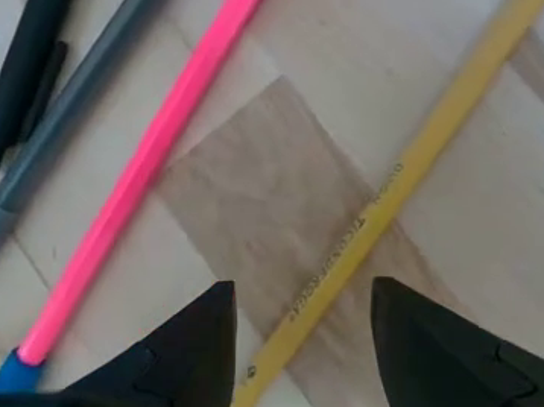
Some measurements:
Rotate this picture by 180°. Which side is the pink pen seen at (18, 377) on relative to the yellow pencil seen at (528, 0), left or right?
Right.
Is the gripper's left side, from the camera's view, the side facing the yellow pencil seen at (528, 0)?
No.
If the gripper sweeps from the far right of the camera view to the far left, does it pass the pink pen seen at (18, 377) before or after passing its current position?
After.
